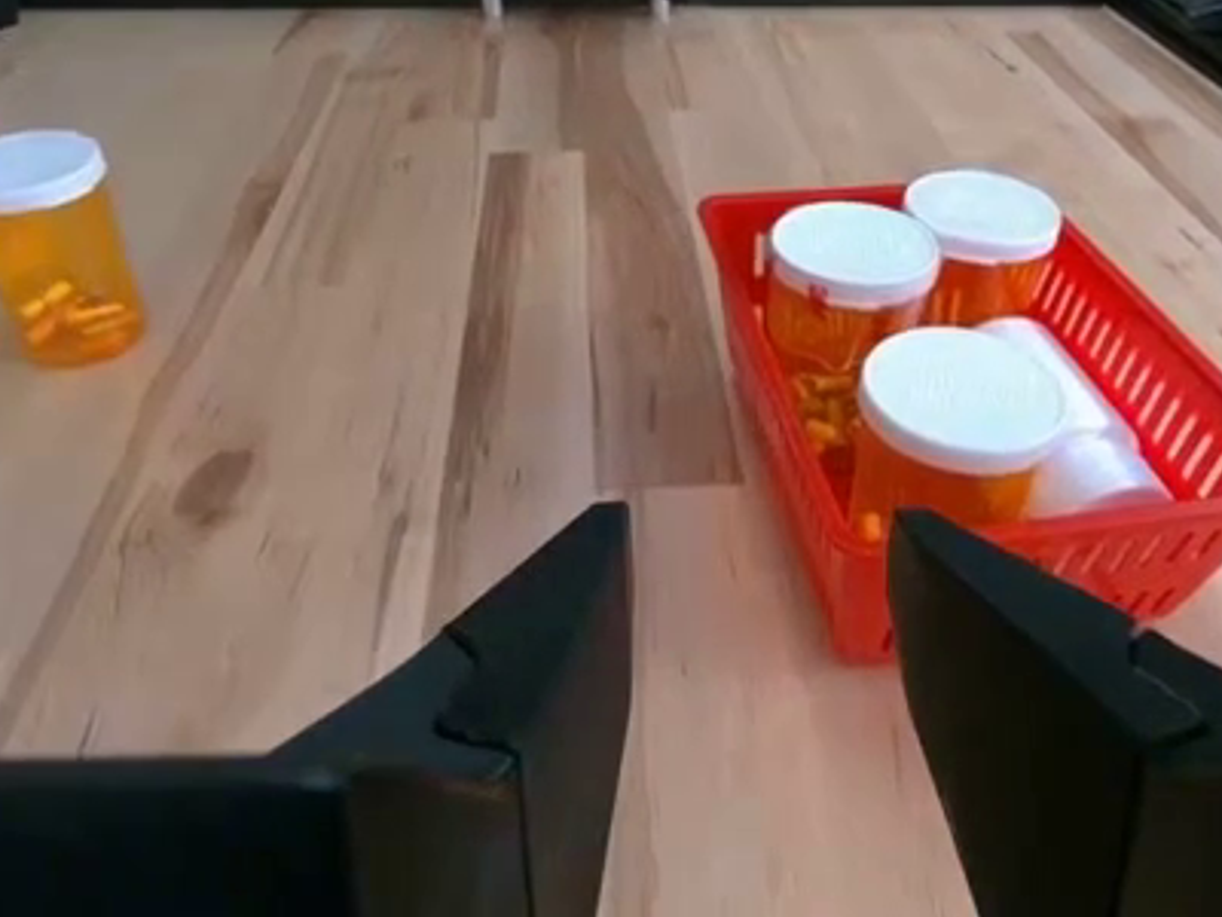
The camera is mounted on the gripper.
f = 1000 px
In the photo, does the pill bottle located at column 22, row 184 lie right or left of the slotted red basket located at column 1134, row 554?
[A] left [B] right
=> A
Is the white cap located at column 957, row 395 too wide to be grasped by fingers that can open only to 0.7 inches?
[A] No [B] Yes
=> B
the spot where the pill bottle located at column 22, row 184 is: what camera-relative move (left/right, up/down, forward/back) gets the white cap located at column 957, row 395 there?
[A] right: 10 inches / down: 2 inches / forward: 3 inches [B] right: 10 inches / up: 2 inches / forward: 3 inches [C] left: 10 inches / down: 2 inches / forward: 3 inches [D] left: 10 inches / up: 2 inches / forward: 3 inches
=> D
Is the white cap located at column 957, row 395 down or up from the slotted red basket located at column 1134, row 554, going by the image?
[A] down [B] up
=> B
